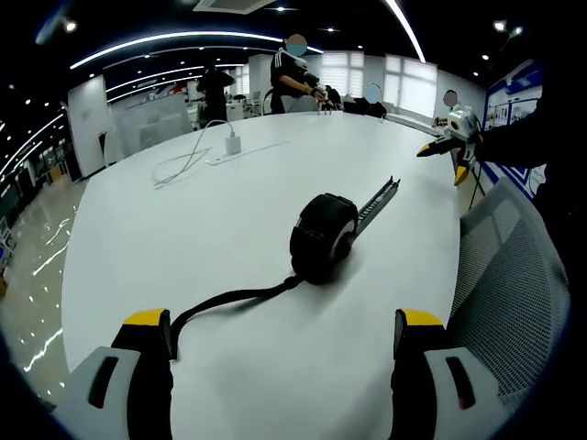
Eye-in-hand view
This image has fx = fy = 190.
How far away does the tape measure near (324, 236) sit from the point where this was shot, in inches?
about 6.7 inches

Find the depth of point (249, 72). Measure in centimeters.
about 486.0 centimeters

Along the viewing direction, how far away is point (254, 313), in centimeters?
about 17.7 centimeters

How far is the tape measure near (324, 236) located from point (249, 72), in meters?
about 6.973 meters

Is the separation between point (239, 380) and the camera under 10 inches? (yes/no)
yes

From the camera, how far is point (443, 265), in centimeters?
about 21.8 centimeters

